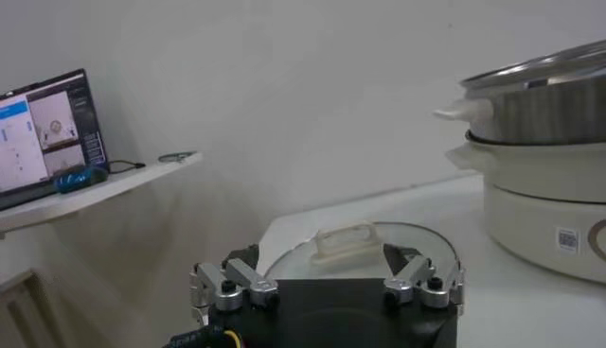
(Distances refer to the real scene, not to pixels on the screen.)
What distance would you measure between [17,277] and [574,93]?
1.379 metres

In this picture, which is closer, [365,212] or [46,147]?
[365,212]

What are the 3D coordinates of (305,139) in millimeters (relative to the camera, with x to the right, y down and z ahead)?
(-1, -89, 740)

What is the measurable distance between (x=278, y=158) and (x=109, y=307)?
742mm

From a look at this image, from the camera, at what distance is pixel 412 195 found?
2.232ft

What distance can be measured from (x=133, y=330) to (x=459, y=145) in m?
1.083

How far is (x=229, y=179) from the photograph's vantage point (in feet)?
2.612

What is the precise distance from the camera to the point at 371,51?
670 mm

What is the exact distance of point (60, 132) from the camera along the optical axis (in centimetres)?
73.8

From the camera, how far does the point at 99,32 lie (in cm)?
75.7

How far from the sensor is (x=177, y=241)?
0.866 meters

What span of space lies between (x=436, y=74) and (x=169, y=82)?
620 millimetres

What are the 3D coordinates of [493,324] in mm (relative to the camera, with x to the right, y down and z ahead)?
(178, 140, 292)

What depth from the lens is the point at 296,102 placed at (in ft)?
2.370

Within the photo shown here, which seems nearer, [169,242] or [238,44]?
[238,44]

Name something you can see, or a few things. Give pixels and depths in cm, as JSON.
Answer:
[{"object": "pot", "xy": [540, 189], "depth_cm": 31.4}, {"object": "cover", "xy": [350, 246], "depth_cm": 48.0}, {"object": "laptop", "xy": [47, 133], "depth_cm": 74.5}]

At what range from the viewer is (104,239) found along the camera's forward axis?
0.905 metres

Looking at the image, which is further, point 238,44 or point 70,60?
point 70,60
